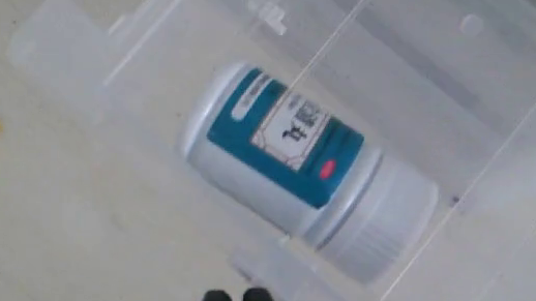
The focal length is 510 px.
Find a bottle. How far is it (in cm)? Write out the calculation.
Location: (258, 141)
Endpoints: (200, 101), (414, 243)
Span in the image = √((414 - 200)² + (243 - 101)²) = 257 px
Actual span ≈ 7.3 cm
Distance from the camera = focal length · actual span / span in the image = 510 · 7.3 / 257 = 14.5 cm
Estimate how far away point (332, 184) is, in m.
0.138
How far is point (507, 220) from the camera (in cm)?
33.3
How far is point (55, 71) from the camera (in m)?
0.327
